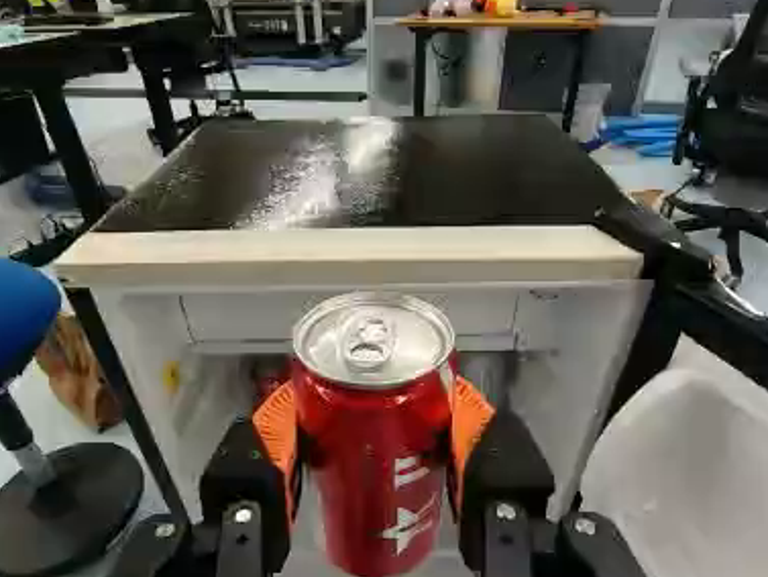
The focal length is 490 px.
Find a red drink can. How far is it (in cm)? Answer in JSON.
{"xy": [384, 496], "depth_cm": 17.8}
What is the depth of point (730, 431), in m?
0.299
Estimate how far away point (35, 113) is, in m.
3.037
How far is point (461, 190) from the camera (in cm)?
45.6
